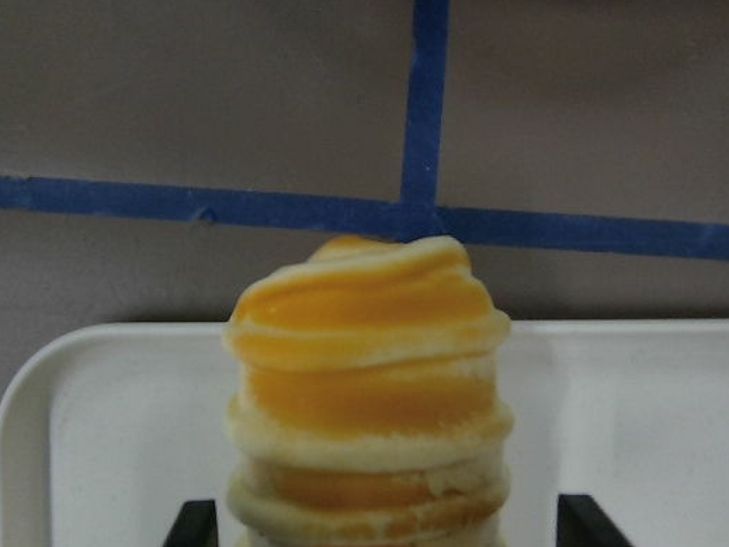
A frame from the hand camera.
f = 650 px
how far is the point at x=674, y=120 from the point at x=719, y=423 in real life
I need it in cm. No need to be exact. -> 9cm
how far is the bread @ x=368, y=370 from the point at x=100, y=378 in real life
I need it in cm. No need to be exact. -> 9cm
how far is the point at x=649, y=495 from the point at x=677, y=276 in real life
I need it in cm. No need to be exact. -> 6cm
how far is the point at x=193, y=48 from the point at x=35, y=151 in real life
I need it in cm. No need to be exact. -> 5cm
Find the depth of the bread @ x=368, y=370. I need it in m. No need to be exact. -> 0.13m
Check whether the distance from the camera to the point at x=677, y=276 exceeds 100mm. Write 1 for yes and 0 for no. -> 1
